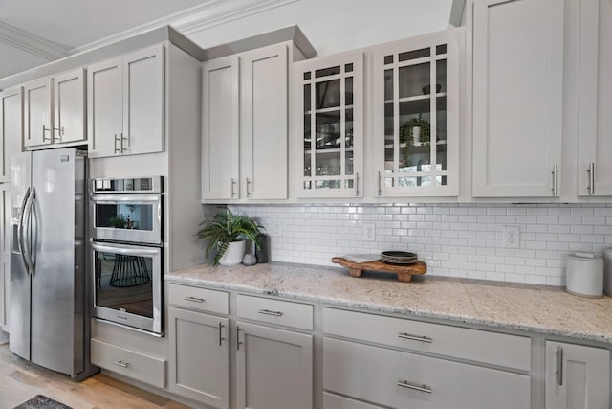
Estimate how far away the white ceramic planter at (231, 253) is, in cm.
218.8
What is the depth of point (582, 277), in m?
1.489
